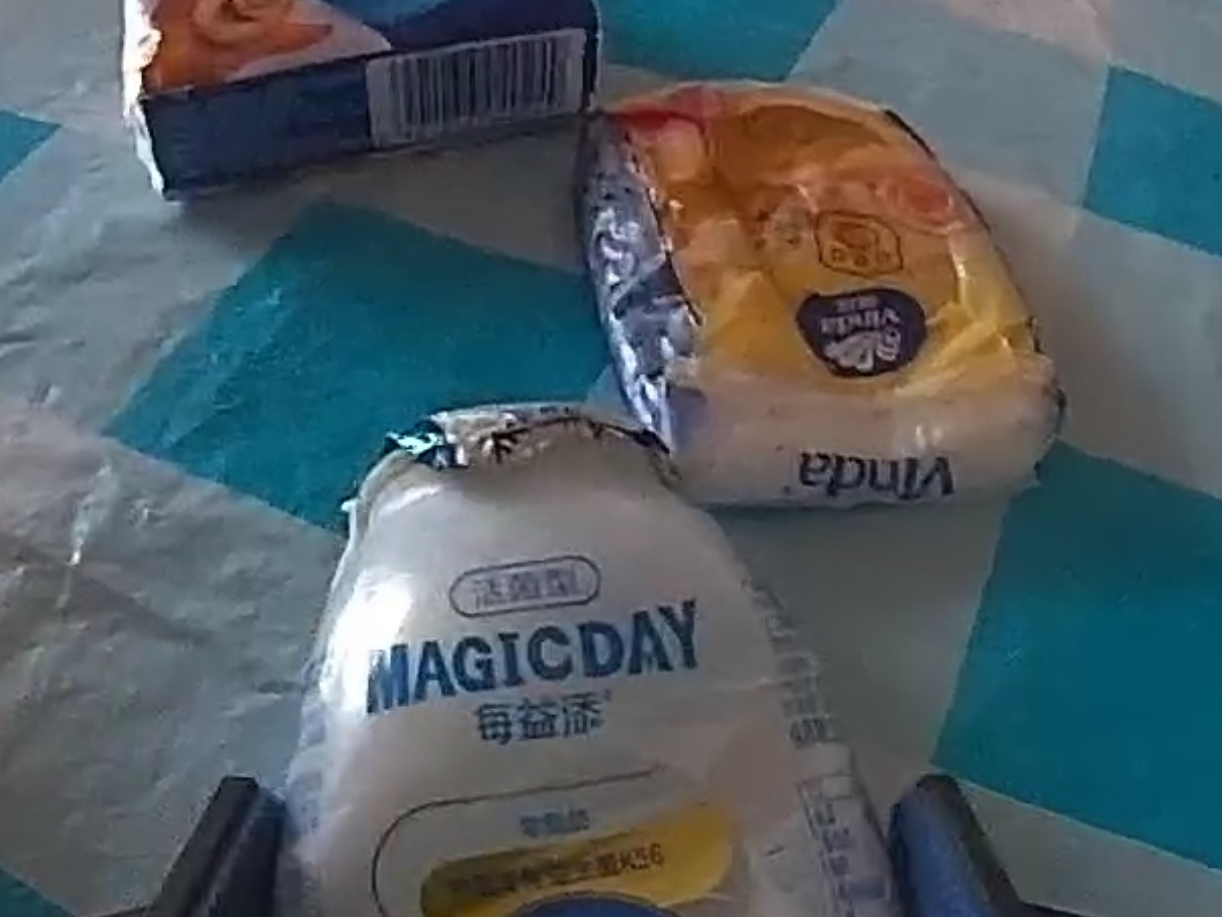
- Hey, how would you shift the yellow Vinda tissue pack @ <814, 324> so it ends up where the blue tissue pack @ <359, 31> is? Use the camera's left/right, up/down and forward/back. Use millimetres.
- 65 mm to the left, 48 mm up, 19 mm forward
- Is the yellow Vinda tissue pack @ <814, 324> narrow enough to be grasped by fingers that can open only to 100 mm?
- yes
